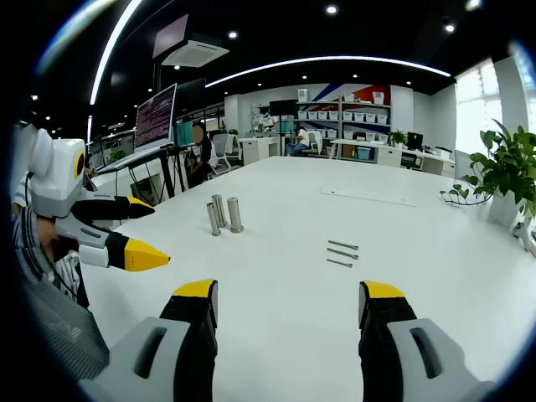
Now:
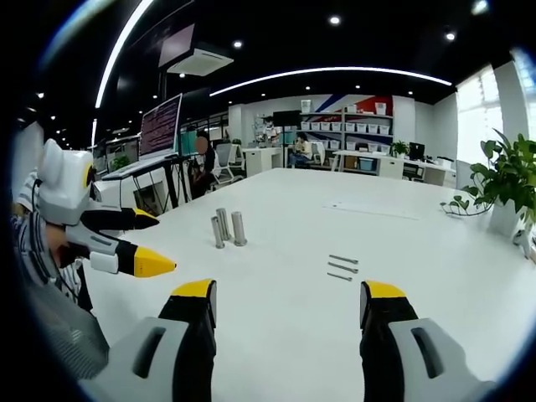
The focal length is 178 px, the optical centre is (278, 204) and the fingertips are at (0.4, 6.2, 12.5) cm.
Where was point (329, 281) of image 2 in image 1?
[328, 268]
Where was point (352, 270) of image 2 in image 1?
[352, 256]
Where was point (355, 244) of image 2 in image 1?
[354, 229]
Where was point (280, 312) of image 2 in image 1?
[279, 302]
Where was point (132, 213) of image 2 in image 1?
[126, 202]
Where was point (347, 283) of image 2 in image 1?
[347, 269]
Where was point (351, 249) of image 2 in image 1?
[350, 234]
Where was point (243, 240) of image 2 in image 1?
[240, 227]
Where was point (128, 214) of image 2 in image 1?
[122, 203]
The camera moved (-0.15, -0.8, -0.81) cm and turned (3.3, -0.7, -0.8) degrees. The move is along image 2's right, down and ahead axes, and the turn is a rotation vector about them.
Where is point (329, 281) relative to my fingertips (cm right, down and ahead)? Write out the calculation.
Same point in image 1: (328, 268)
Lens distortion: small
Corrected for the turn = (328, 268) rotated by (-3.3, 0.7, 0.8) degrees = (331, 281)
Disparity in x = 331 - 329 = 2 px, too small to triangulate
Depth by eye ≈ 23.5 cm
Right of the camera ≈ 7.4 cm
Down from the camera ≈ 11.2 cm
From the fingertips = (right, down, depth) - fingertips = (7.4, 11.2, 23.5) - (0.4, 6.2, 12.5) = (7.0, 5.0, 11.0) cm
If I closed now, would that point be between the fingertips? no
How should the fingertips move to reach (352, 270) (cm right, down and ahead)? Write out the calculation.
Same point in image 1: (352, 256)
Lens distortion: too large to triangulate
Depth by eye ≈ 25.2 cm
Right of the camera ≈ 11.7 cm
Down from the camera ≈ 10.3 cm
From the fingertips = (right, down, depth) - fingertips = (11.7, 10.3, 25.2) - (0.4, 6.2, 12.5) = (11.3, 4.1, 12.7) cm
If I closed now, would that point be between the fingertips? no
